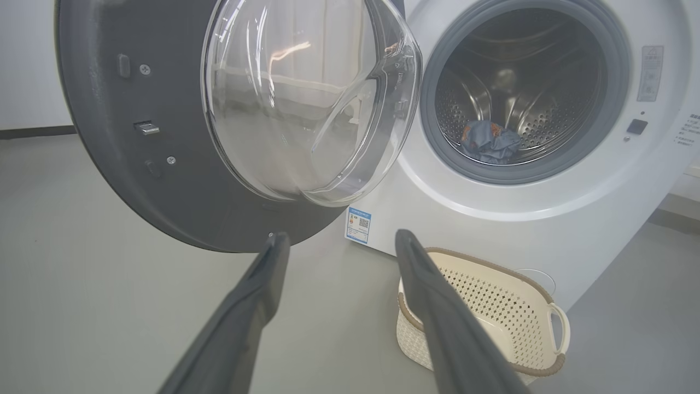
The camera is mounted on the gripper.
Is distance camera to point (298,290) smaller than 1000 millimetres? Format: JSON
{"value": true}
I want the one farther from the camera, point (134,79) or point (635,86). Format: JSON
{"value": "point (635,86)"}
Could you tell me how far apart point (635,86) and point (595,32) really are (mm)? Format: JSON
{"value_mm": 103}
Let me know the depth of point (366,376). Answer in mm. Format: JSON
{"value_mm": 490}
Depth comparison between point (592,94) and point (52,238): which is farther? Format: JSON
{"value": "point (52,238)"}
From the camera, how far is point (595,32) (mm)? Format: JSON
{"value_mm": 360}
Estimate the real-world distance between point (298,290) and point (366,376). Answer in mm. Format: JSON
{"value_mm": 239}
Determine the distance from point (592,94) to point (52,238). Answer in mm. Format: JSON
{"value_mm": 1289}
